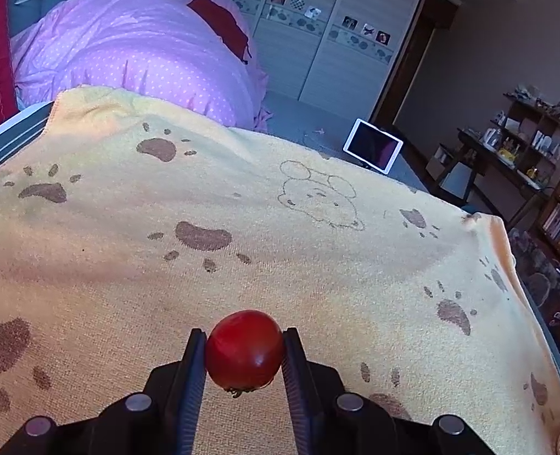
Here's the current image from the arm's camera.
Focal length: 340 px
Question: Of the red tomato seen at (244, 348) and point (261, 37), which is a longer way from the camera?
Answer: point (261, 37)

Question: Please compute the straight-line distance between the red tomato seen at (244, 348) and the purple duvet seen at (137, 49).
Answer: 37.6 inches

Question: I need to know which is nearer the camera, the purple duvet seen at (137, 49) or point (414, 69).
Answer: the purple duvet seen at (137, 49)

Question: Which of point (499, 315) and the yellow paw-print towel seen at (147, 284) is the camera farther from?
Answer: point (499, 315)

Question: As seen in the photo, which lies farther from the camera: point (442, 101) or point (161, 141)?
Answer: point (442, 101)

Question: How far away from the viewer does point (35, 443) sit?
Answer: 1.9 inches

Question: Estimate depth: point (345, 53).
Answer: 129.1 inches

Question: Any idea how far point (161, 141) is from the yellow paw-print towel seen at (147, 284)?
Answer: 7.8 inches

